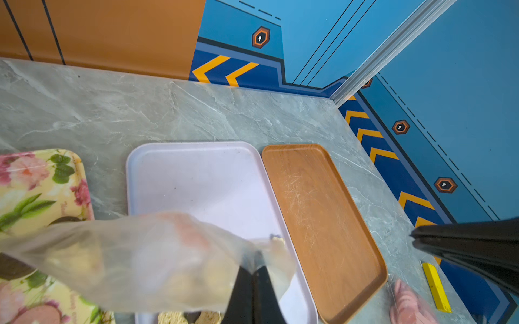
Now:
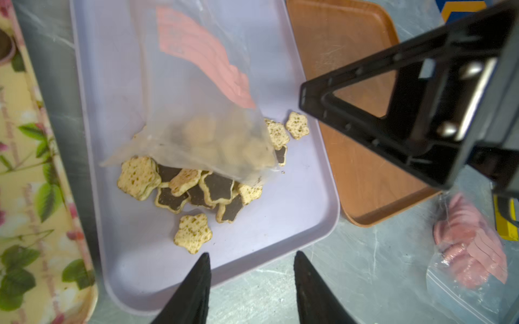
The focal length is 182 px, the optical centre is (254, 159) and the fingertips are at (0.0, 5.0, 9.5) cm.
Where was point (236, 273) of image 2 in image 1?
out of view
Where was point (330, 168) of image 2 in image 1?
[305, 278]
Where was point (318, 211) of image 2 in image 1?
[302, 322]
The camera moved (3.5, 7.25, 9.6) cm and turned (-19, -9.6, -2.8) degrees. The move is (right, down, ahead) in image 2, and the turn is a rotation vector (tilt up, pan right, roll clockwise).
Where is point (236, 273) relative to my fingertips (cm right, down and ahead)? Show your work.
Match in image 1: out of view, so can't triangulate
Depth by eye ≈ 15.9 cm
Right of the camera ≈ -1.5 cm
Down from the camera ≈ 9.4 cm
Offset = (right, down, depth) − fingertips = (-1.5, 9.4, 15.9) − (0.0, 5.0, 9.5) = (-1.5, 4.4, 6.4) cm
Between the fingers? no
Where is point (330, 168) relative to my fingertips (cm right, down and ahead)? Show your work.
Match in image 1: (305, 278)
Lens distortion: small, but non-square pixels can throw off triangulation
Depth by eye ≈ 21.4 cm
Right of the camera = (x − centre x) × depth ÷ focal length = (330 − 254) × 21.4 ÷ 182 = 8.9 cm
Down from the camera = (y − centre y) × depth ÷ focal length = (168 − 159) × 21.4 ÷ 182 = 1.1 cm
Offset = (right, down, depth) − fingertips = (8.9, 1.1, 21.4) − (0.0, 5.0, 9.5) = (8.9, -3.9, 11.9) cm
Between the fingers? no
